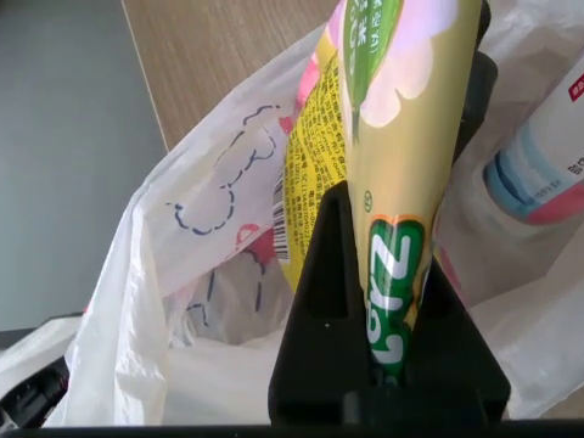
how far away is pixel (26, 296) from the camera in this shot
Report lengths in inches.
approx. 37.8 inches

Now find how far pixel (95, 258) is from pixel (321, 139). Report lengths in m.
approx. 0.981 meters

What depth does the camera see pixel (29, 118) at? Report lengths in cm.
approx. 110.6 centimeters

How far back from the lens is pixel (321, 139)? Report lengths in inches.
approx. 4.6 inches

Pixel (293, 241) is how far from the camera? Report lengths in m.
approx. 0.136 meters

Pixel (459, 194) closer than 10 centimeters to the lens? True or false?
false

